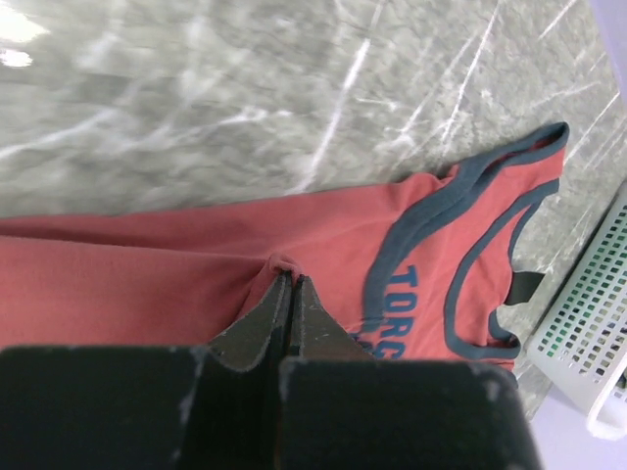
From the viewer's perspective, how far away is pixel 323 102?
0.22m

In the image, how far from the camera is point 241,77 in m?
0.19

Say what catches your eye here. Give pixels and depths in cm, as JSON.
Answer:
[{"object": "chest lettering", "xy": [402, 305], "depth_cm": 30.4}, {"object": "red cloth", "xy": [148, 284], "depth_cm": 18.3}]

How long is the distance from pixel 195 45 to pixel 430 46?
0.513 feet

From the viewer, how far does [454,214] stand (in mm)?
282

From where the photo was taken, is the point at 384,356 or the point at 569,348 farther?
the point at 569,348

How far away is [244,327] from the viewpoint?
0.09 m

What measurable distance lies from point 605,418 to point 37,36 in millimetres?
717

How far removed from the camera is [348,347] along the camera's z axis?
0.263 ft

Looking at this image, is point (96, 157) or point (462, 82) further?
point (462, 82)

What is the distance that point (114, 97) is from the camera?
0.17m

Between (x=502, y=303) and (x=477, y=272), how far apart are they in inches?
2.37

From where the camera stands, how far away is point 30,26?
14.5cm

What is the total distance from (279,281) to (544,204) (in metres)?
0.38

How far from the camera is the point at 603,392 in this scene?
40.7 centimetres

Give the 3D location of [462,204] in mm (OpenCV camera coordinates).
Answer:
(112, -25, 283)

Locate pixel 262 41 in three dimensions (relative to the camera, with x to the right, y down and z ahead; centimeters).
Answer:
(-2.5, -9.9, 19.3)

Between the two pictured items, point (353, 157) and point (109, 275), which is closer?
point (109, 275)
